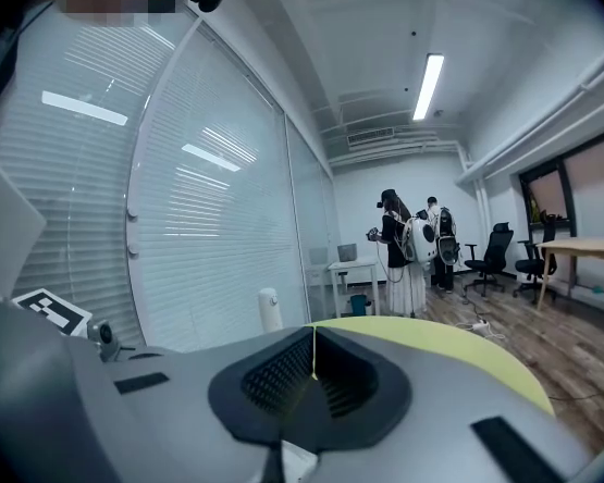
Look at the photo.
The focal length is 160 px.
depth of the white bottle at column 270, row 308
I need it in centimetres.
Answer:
Somewhere near 46 cm.
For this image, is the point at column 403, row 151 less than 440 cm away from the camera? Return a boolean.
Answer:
True
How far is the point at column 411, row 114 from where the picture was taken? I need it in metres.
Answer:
Maybe 2.30 m.
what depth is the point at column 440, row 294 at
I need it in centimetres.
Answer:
194 cm.
